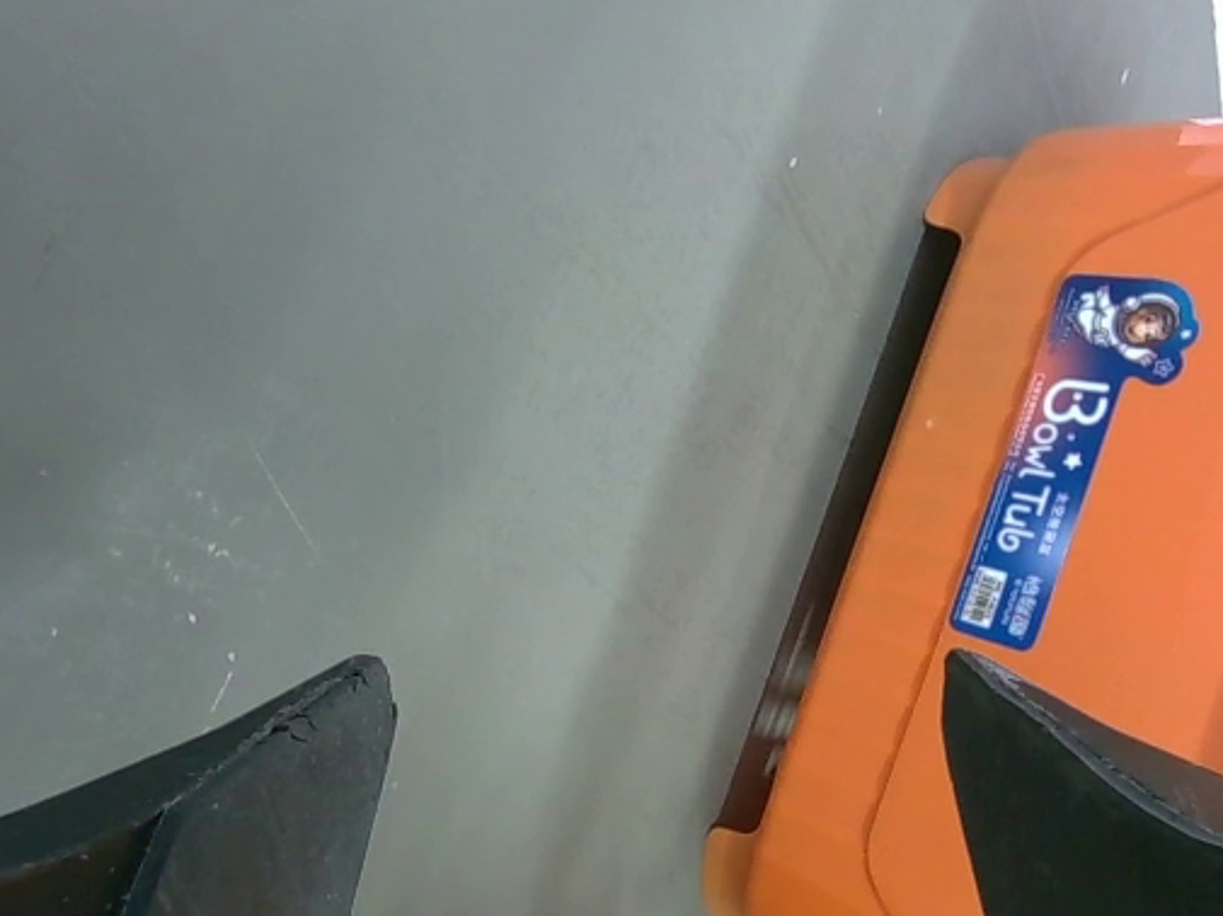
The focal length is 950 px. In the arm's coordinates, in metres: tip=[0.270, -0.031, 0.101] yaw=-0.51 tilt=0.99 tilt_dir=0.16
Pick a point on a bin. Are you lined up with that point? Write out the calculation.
Bin: at (1178, 553)
Spot straight below the gripper: (351, 559)
Offset right in the image: about 0.180 m
Offset up in the image: about -0.020 m
Image right, in the arm's axes = (cos(yaw), sin(yaw)) = (cos(-0.51), sin(-0.51)) = (0.873, -0.488)
Image up, in the arm's axes = (-sin(yaw), cos(yaw)) = (0.488, 0.873)
Move = offset right * image right + offset up * image up = 0.180 * (0.873, -0.488) + (-0.020) * (0.488, 0.873) = (0.147, -0.105) m
Goal = tip + move = (0.270, -0.031) + (0.147, -0.105) = (0.417, -0.136) m
Distance to move = sqrt(0.147^2 + (-0.105)^2) = 0.181 m
Lined up (within 0.02 m)? 0.181 >= 0.02, so no
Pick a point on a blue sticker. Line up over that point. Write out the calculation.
Blue sticker: at (1081, 456)
Spot straight below the gripper: (351, 559)
Offset right in the image: about 0.192 m
Offset up in the image: about 0.001 m
Image right, in the arm's axes = (cos(yaw), sin(yaw)) = (cos(-0.51), sin(-0.51)) = (0.873, -0.488)
Image up, in the arm's axes = (-sin(yaw), cos(yaw)) = (0.488, 0.873)
Move = offset right * image right + offset up * image up = 0.192 * (0.873, -0.488) + 0.001 * (0.488, 0.873) = (0.168, -0.093) m
Goal = tip + move = (0.270, -0.031) + (0.168, -0.093) = (0.438, -0.124) m
Distance to move = sqrt(0.168^2 + (-0.093)^2) = 0.192 m
Already lined up (within 0.02 m)? 0.192 >= 0.02, so no
